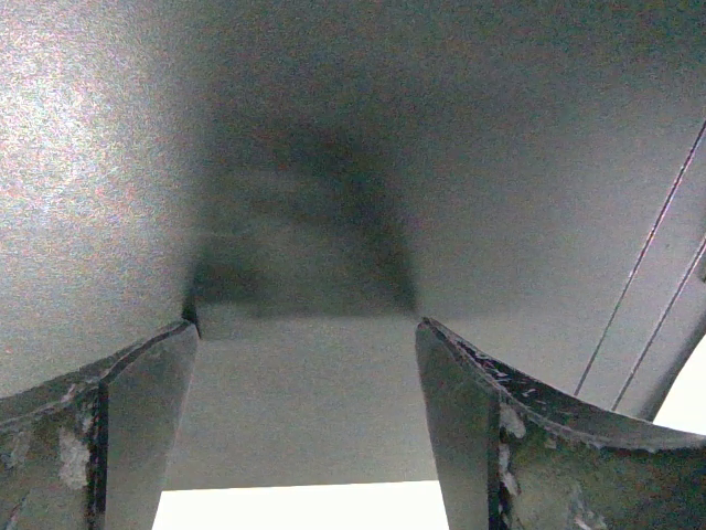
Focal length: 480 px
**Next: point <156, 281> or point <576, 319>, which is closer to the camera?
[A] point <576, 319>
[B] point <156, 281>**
B

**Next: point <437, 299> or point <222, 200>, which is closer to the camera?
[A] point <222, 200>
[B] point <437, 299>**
A

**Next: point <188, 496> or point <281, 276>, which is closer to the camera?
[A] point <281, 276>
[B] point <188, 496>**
A

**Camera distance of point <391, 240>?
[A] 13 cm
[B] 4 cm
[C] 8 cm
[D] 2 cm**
A

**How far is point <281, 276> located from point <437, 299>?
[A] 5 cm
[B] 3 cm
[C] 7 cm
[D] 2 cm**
A

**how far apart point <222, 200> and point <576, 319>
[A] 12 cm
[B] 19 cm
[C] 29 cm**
A

